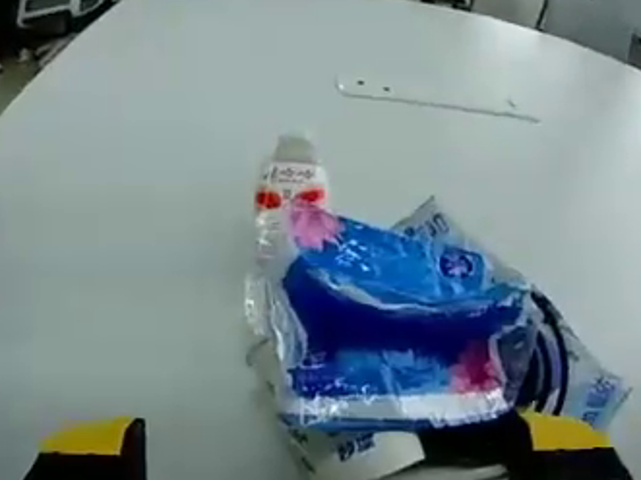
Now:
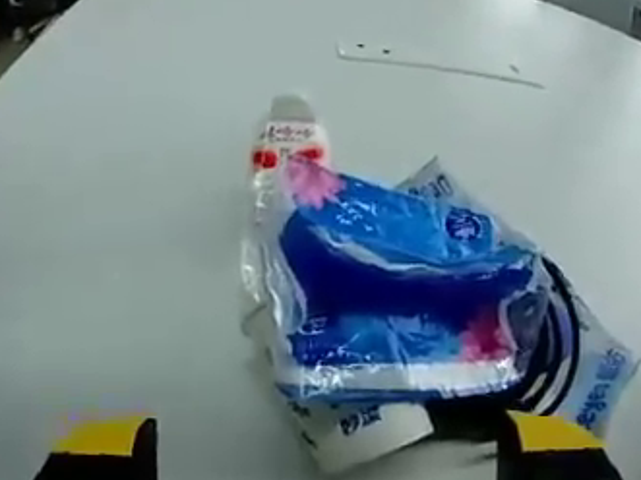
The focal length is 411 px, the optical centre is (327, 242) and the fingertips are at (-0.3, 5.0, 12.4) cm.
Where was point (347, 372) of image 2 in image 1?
[344, 403]
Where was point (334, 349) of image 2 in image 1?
[331, 381]
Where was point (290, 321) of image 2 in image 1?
[291, 356]
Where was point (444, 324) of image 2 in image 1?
[436, 358]
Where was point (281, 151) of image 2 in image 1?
[284, 193]
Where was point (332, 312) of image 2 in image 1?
[330, 348]
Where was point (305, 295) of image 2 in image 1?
[305, 332]
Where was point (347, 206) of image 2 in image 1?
[346, 247]
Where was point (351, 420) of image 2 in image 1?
[347, 447]
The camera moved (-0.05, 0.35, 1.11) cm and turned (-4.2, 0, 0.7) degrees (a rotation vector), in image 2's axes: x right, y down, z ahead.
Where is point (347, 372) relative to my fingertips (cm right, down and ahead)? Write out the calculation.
In image 1: (344, 403)
Lens distortion: small
Corrected for the turn = (344, 403) rotated by (4.2, 0, -0.7) degrees = (345, 369)
Shift in y = 369 − 372 = -3 px, too small to triangulate
Depth by eye ≈ 14.8 cm
Right of the camera = (x − centre x) × depth ÷ focal length = (347 − 327) × 14.8 ÷ 411 = 0.7 cm
Down from the camera = (y − centre y) × depth ÷ focal length = (372 − 242) × 14.8 ÷ 411 = 4.7 cm
Offset = (right, down, depth) − fingertips = (0.7, 4.7, 14.8) − (-0.3, 5.0, 12.4) = (1.0, -0.3, 2.4) cm
Between the fingers? no
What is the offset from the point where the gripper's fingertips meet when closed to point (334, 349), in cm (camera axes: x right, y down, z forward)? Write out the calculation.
In image 1: (331, 381)
Lens distortion: small
Corrected for the turn = (331, 381) rotated by (4.2, 0, -0.7) degrees = (332, 348)
Shift in x = 332 − 334 = -2 px, too small to triangulate
Depth by eye ≈ 15.1 cm
Right of the camera = (x − centre x) × depth ÷ focal length = (334 − 327) × 15.1 ÷ 411 = 0.3 cm
Down from the camera = (y − centre y) × depth ÷ focal length = (349 − 242) × 15.1 ÷ 411 = 3.9 cm
Offset = (right, down, depth) − fingertips = (0.3, 3.9, 15.1) − (-0.3, 5.0, 12.4) = (0.6, -1.1, 2.7) cm
Between the fingers? no
